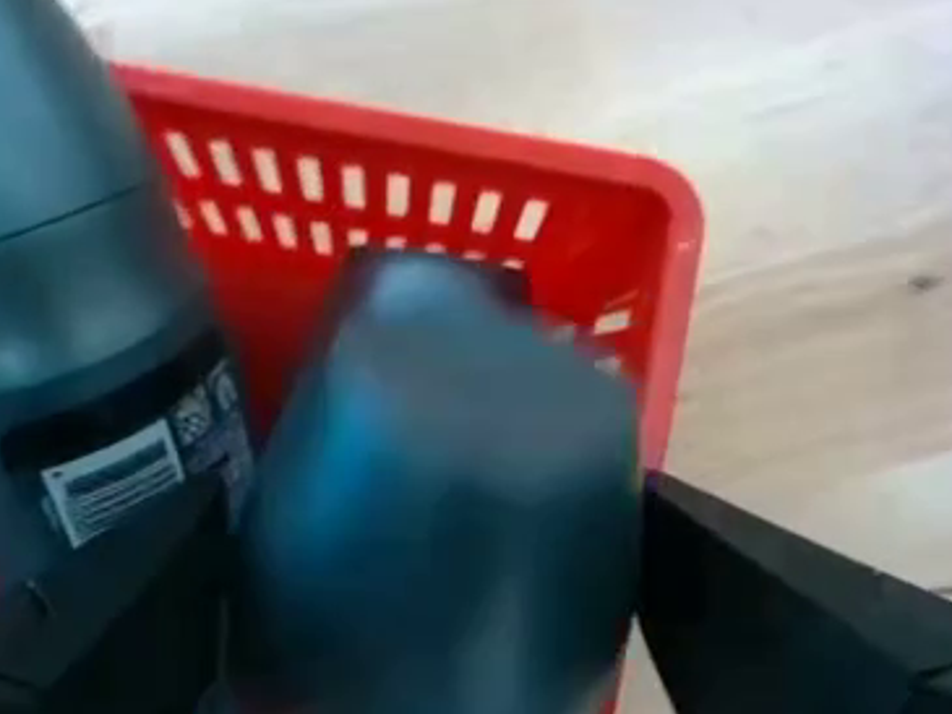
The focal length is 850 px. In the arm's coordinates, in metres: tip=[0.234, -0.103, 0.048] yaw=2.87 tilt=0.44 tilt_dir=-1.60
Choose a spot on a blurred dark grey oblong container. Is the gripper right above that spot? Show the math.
Blurred dark grey oblong container: pixel (431, 509)
Spot straight below the gripper: (443, 523)
Offset right in the image ≈ 0.000 m
Offset up in the image ≈ 0.005 m
Image right, in the arm's axes = (cos(yaw), sin(yaw)) = (cos(2.87), sin(2.87)) = (-0.963, 0.268)
Image up, in the arm's axes = (-sin(yaw), cos(yaw)) = (-0.268, -0.963)
Move = offset right × image right + offset up × image up = 0.000 × (-0.963, 0.268) + 0.005 × (-0.268, -0.963) = (-0.001, -0.005) m
Goal = tip + move = (0.234, -0.103) + (-0.001, -0.005) = (0.233, -0.108) m
Length of the move = √((-0.001)² + (-0.005)²) = 0.005 m
Lined up (within 0.02 m)? 0.005 < 0.02, so yes
